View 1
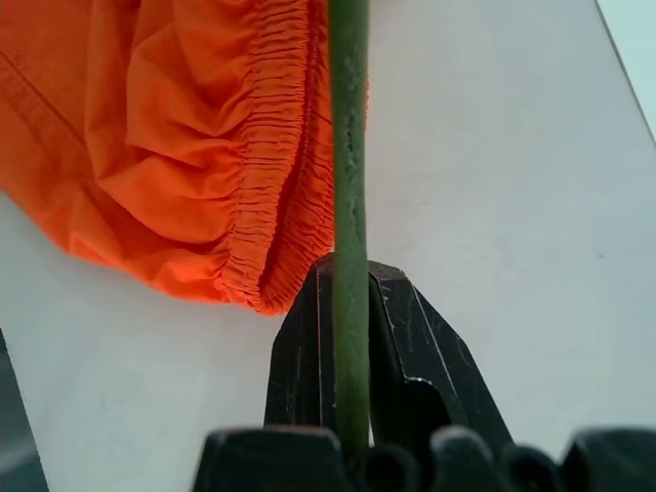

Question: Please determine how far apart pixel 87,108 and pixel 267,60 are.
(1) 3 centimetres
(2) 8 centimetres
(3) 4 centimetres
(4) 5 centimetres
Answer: 2

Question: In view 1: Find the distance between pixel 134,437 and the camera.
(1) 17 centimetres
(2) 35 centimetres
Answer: 1

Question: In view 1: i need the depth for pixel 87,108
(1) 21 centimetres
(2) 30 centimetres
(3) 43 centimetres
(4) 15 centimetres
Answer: 4

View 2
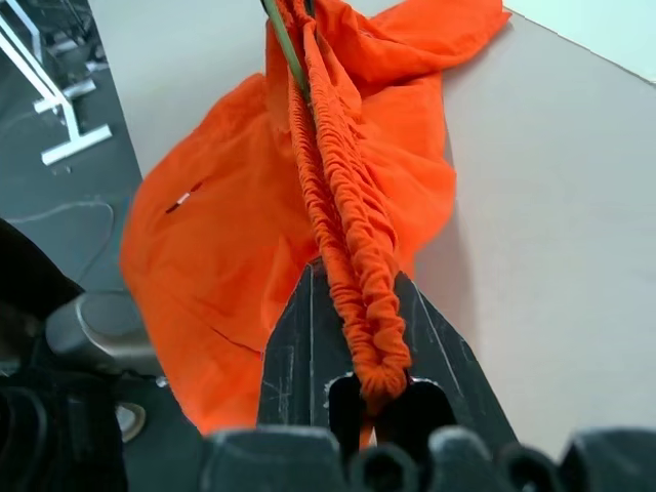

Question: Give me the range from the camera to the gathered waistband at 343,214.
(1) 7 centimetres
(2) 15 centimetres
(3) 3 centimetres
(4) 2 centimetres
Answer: 1

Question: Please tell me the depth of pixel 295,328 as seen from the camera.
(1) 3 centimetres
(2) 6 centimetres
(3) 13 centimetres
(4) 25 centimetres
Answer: 2

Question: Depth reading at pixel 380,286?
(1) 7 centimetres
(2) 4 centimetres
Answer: 1

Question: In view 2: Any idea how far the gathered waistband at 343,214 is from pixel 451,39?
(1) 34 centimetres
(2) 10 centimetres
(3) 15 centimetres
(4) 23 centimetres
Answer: 1

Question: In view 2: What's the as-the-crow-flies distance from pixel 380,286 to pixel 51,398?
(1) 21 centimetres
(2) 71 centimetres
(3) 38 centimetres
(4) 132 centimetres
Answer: 3

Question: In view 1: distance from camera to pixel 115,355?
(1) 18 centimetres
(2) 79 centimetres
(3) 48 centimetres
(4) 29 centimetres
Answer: 1

